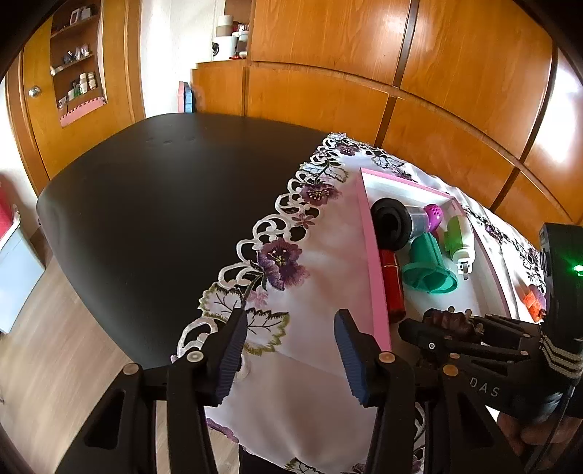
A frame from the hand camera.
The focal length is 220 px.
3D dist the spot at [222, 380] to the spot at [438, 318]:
171 mm.
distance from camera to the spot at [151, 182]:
299 mm.
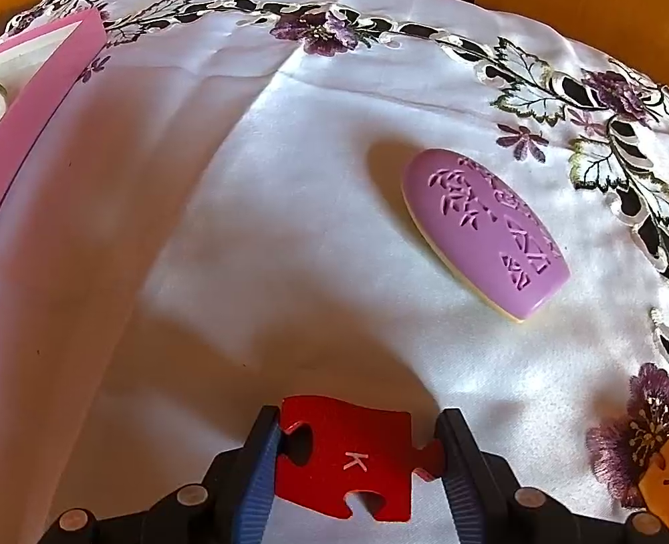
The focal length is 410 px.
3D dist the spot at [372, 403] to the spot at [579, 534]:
76 mm.
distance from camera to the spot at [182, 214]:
155 mm.
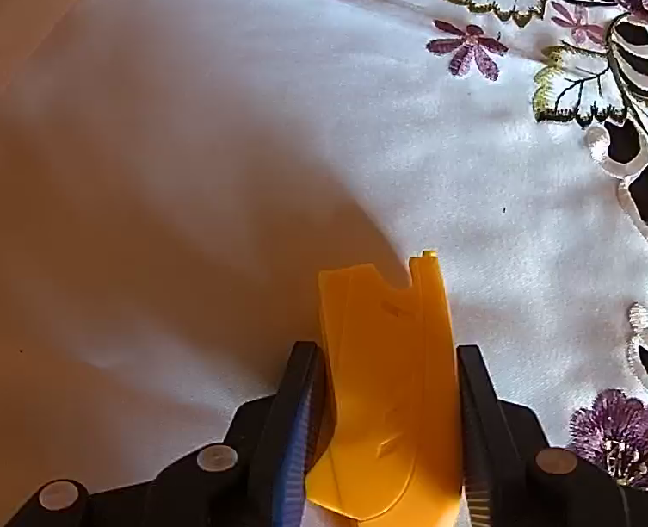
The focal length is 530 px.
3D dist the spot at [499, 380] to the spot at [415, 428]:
39 mm.
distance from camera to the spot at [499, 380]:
128 mm.
